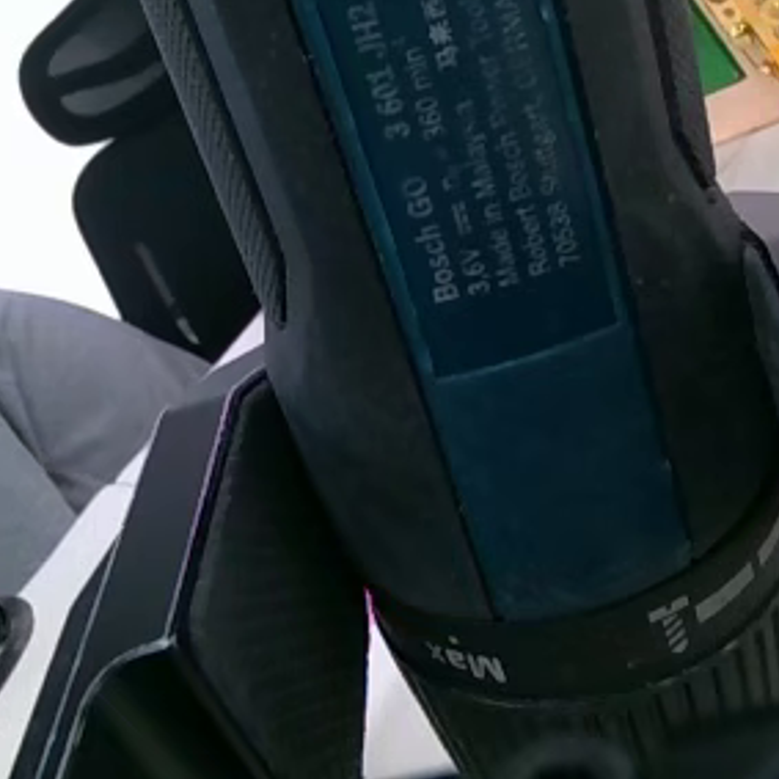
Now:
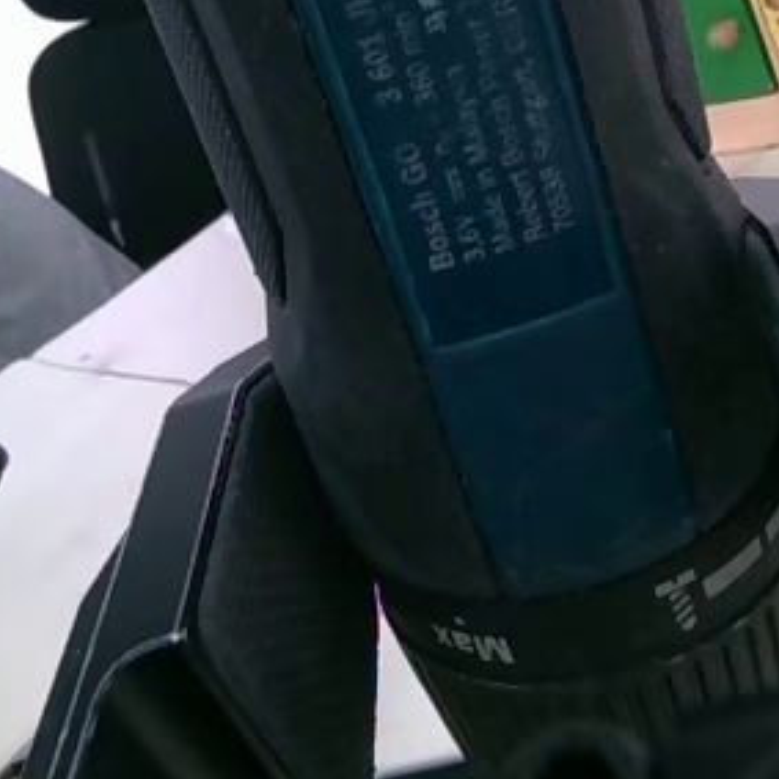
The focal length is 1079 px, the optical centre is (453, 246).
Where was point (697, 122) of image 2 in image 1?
on the gripper
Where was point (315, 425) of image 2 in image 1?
on the gripper
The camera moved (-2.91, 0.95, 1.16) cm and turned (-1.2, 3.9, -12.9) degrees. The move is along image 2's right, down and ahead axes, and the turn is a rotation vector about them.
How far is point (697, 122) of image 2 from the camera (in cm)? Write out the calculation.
Same point in image 1: it moves with the camera, so can't triangulate
Estimated depth ≈ 7.0 cm
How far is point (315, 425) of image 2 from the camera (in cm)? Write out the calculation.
Same point in image 1: it moves with the camera, so can't triangulate
Estimated depth ≈ 7.3 cm
